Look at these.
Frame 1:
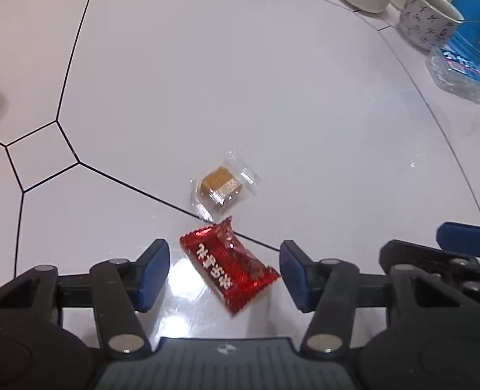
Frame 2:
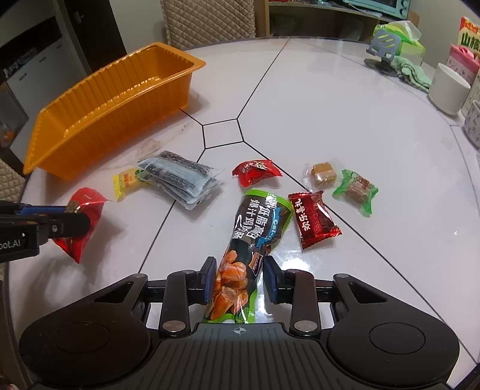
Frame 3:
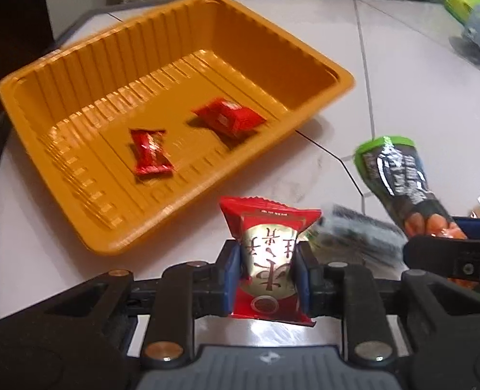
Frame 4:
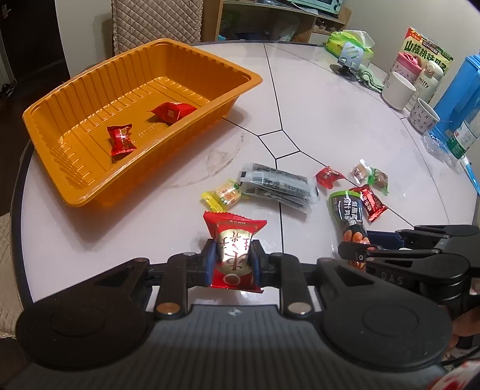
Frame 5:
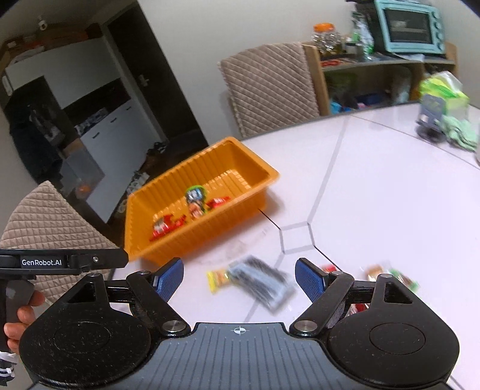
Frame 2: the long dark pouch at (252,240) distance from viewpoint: 15 cm
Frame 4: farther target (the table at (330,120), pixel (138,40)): pixel (138,40)
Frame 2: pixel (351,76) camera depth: 33 cm
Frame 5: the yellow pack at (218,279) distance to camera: 31 cm
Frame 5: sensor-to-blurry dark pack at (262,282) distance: 26 cm
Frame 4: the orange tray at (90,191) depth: 15 cm
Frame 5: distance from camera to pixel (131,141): 253 cm
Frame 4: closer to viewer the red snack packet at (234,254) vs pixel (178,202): the red snack packet at (234,254)
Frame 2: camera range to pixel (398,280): 16 cm
